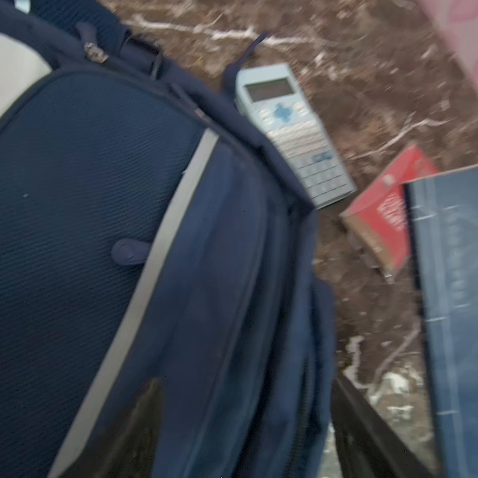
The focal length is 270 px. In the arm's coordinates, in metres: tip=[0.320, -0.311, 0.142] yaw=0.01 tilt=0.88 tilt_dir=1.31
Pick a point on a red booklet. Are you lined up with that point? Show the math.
Red booklet: pixel (373, 218)
Spot straight below the gripper: (211, 379)
Offset right in the picture ≈ 0.183 m
Offset up in the picture ≈ 0.138 m
Picture right, in the arm's axes = (cos(yaw), sin(yaw)) = (cos(0.01), sin(0.01)) = (1.000, 0.010)
Picture up, in the arm's axes = (-sin(yaw), cos(yaw)) = (-0.010, 1.000)
Move = offset right × picture right + offset up × picture up = 0.183 × (1.000, 0.010) + 0.138 × (-0.010, 1.000) = (0.182, 0.140) m
New position = tip + move = (0.320, -0.311) + (0.182, 0.140) = (0.502, -0.171) m
Distance to move = √(0.182² + 0.140²) = 0.230 m
Lined up (within 0.02 m)? 0.230 ≥ 0.02, so no
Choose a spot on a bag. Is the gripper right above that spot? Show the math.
Bag: pixel (94, 220)
Spot straight below the gripper: (211, 379)
Offset right in the picture ≈ -0.067 m
Offset up in the picture ≈ 0.075 m
Picture right, in the arm's axes = (cos(yaw), sin(yaw)) = (cos(0.01), sin(0.01)) = (1.000, 0.010)
Picture up, in the arm's axes = (-sin(yaw), cos(yaw)) = (-0.010, 1.000)
Move = offset right × picture right + offset up × picture up = -0.067 × (1.000, 0.010) + 0.075 × (-0.010, 1.000) = (-0.068, 0.074) m
New position = tip + move = (0.320, -0.311) + (-0.068, 0.074) = (0.252, -0.237) m
Distance to move = √((-0.068)² + 0.074²) = 0.100 m
Lined up (within 0.02 m)? 0.100 ≥ 0.02, so no
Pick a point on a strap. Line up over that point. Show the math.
Strap: pixel (232, 68)
Spot straight below the gripper: (211, 379)
Offset right in the picture ≈ 0.022 m
Offset up in the picture ≈ 0.278 m
Picture right, in the arm's axes = (cos(yaw), sin(yaw)) = (cos(0.01), sin(0.01)) = (1.000, 0.010)
Picture up, in the arm's axes = (-sin(yaw), cos(yaw)) = (-0.010, 1.000)
Move = offset right × picture right + offset up × picture up = 0.022 × (1.000, 0.010) + 0.278 × (-0.010, 1.000) = (0.019, 0.278) m
New position = tip + move = (0.320, -0.311) + (0.019, 0.278) = (0.339, -0.033) m
Distance to move = √(0.019² + 0.278²) = 0.279 m
Lined up before the move (within 0.02 m)? 0.279 ≥ 0.02, so no
